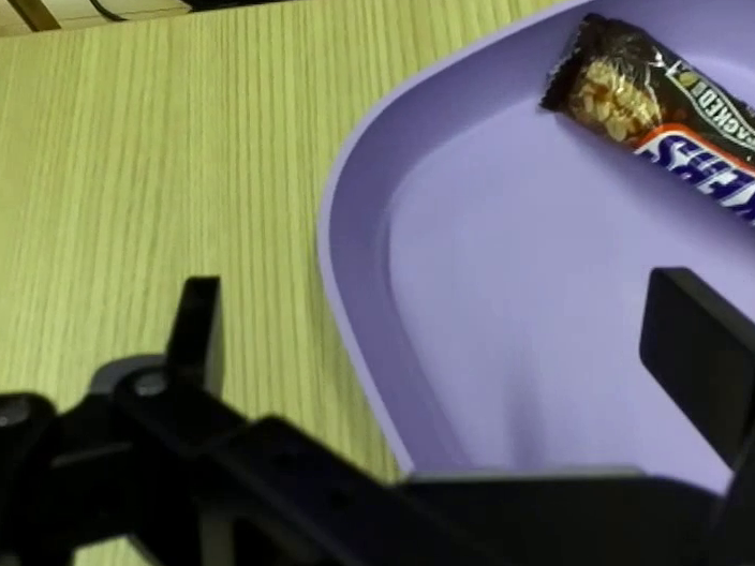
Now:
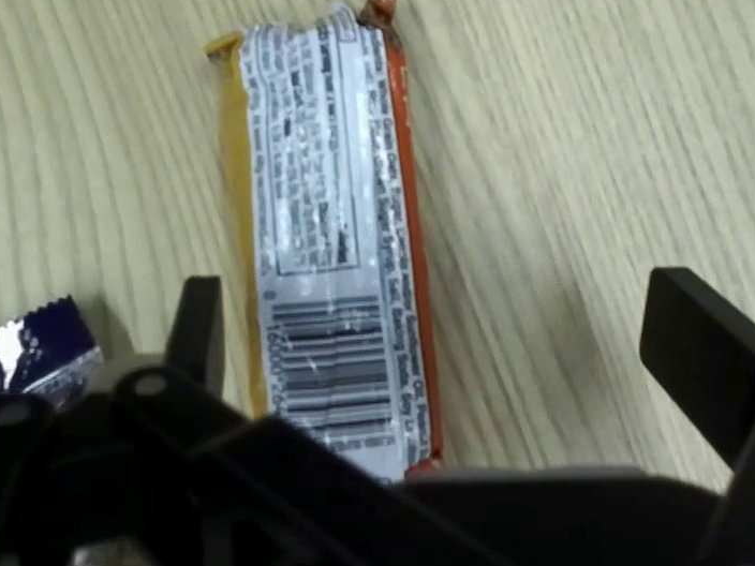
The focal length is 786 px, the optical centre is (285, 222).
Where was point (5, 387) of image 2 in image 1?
out of view
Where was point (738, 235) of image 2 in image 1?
[48, 380]
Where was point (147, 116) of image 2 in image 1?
out of view
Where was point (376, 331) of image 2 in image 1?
out of view
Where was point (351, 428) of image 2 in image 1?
out of view
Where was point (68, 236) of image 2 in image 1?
out of view
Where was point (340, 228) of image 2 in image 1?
out of view
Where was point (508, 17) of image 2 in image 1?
out of view
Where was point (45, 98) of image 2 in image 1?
out of view
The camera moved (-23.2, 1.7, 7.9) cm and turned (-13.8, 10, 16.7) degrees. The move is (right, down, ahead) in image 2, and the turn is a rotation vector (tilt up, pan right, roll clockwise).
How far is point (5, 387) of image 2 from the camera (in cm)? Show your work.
In image 1: out of view, so can't triangulate
Depth ≈ 18.8 cm
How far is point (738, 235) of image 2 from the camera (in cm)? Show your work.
In image 1: (48, 380)
Lens distortion: small
Without the rotation = (48, 380) rotated by (13.8, -10, -16.7) degrees = (-69, 279)
Shift in x = -69 − 738 = -807 px
Pixels from centre = -69 − 285 = -354 px
Depth = (focal length × move right − pixels from centre × move ahead) / shift = (786 × (-23.2) − (-354) × 7.9) / (-807) = (-18235.2 − (-2796.6)) / (-807) = -15438.6 / (-807) = 19.1 cm
